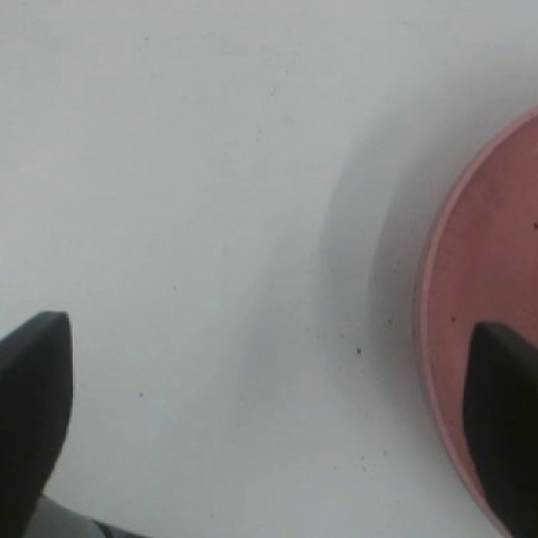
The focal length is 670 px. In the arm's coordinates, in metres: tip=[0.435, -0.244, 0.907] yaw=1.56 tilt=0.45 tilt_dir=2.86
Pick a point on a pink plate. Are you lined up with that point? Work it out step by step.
Pink plate: pixel (506, 242)
Going straight down, the gripper lands at: (218, 290)
Error right in the picture: about 0.118 m
Error up in the picture: about 0.020 m
Picture right, in the arm's axes = (cos(yaw), sin(yaw)) = (cos(1.56), sin(1.56)) = (0.011, 1.000)
Picture up, in the arm's axes = (-sin(yaw), cos(yaw)) = (-1.000, 0.011)
Move = error right * picture right + error up * picture up = 0.118 * (0.011, 1.000) + 0.020 * (-1.000, 0.011) = (-0.019, 0.118) m
New position = tip + move = (0.435, -0.244) + (-0.019, 0.118) = (0.416, -0.126) m
Distance to move = sqrt((-0.019)^2 + 0.118^2) = 0.120 m
Lined up (within 0.02 m)? 0.120 >= 0.02, so no
